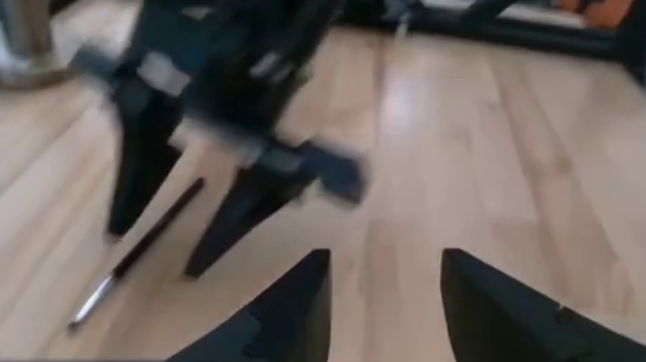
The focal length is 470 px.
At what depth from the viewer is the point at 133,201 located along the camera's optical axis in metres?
0.282

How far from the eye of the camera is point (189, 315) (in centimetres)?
26.9

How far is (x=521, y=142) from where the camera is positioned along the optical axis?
0.441m

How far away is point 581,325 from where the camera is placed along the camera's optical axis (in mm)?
65

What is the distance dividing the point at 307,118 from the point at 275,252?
16.9cm

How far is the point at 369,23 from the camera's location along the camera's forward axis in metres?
0.626

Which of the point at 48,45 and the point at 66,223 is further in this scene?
the point at 48,45

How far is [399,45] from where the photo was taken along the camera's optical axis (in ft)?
1.952

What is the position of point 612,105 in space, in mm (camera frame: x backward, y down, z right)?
(-523, -88, 336)

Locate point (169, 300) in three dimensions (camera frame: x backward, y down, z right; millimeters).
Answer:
(-275, 70, -90)

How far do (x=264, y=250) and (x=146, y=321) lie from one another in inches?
3.27

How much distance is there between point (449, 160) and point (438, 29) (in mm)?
290

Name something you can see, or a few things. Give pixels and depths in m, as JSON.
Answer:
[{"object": "brush", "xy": [134, 253], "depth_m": 0.300}]

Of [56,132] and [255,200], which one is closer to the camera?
[255,200]

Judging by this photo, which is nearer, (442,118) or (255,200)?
(255,200)

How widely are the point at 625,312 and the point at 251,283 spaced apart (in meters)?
0.244

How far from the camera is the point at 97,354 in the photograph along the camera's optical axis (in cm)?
24.7

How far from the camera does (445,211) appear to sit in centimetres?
35.5
